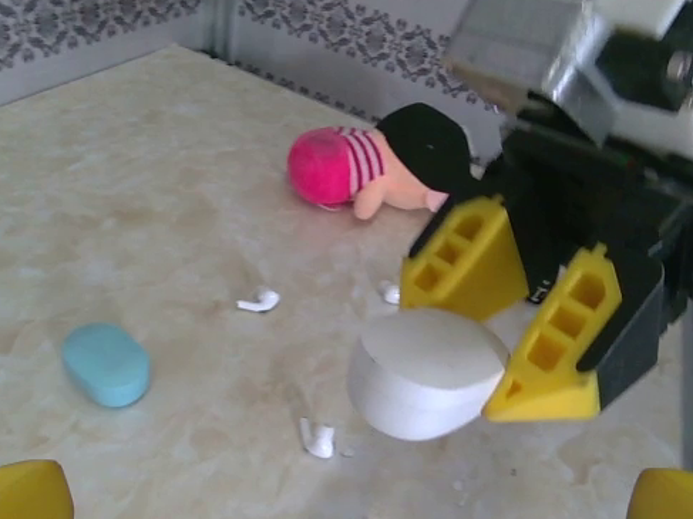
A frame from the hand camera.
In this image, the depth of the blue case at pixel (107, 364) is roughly 0.339 meters.
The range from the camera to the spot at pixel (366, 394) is 0.169 meters.
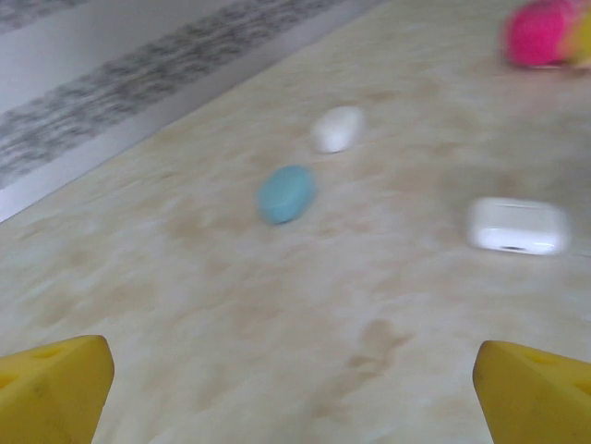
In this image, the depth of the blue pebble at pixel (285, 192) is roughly 0.322 meters.
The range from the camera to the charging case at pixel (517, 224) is 0.250 meters.
